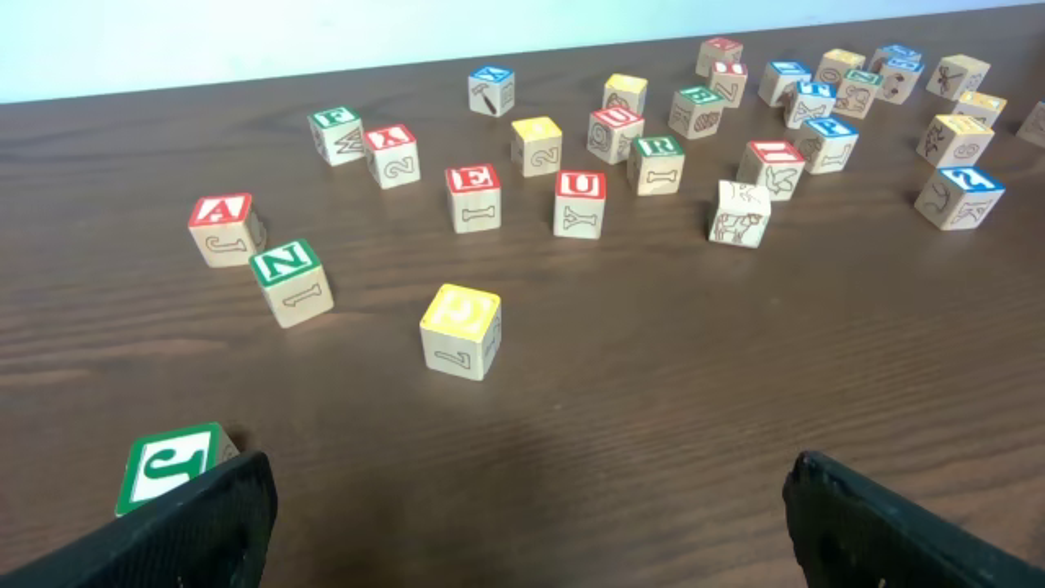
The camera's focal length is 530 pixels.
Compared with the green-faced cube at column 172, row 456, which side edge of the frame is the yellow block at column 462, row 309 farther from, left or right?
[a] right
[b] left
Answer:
[b]
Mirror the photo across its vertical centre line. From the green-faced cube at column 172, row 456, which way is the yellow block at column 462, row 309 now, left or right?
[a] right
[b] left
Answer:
[b]
